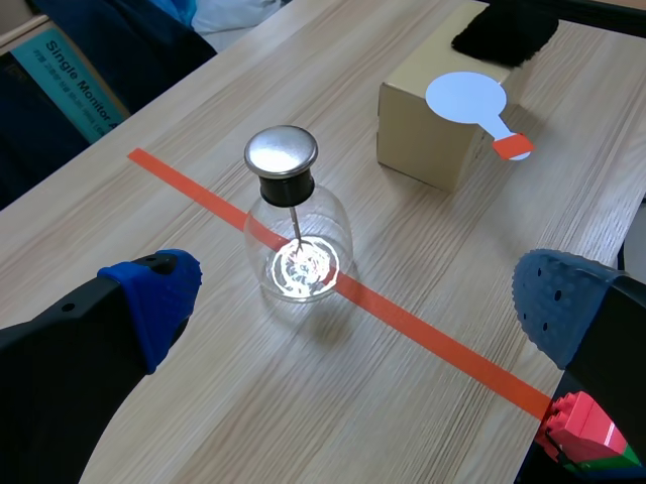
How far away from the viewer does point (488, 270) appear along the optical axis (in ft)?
1.219

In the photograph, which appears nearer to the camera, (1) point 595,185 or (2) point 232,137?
(1) point 595,185

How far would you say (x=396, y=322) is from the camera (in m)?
0.353

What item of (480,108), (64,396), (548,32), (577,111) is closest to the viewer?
(64,396)

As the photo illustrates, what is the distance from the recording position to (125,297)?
84 millimetres

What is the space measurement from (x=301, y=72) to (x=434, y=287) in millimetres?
376

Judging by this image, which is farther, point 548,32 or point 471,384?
point 548,32

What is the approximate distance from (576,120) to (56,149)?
2.161 feet

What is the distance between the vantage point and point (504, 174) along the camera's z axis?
1.412 ft

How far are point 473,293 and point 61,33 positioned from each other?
23.50 inches

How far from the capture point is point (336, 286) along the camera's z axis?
378 mm

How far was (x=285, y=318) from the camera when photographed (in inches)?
14.36

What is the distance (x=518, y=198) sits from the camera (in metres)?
0.413

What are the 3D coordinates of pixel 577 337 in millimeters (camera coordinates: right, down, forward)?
(56, 19, 87)

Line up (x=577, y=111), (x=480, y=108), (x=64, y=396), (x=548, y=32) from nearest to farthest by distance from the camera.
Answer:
(x=64, y=396) → (x=480, y=108) → (x=548, y=32) → (x=577, y=111)

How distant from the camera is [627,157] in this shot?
428 millimetres

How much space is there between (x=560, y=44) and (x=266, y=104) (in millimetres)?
413

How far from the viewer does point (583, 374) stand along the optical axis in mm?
88

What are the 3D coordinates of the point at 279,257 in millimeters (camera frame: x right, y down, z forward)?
(-39, 6, 325)

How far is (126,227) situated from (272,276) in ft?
0.675

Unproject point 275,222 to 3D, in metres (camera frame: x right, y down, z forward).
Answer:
(-0.040, -0.022, 0.307)

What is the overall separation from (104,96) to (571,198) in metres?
0.623

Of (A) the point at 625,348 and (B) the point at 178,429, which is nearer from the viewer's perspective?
(A) the point at 625,348
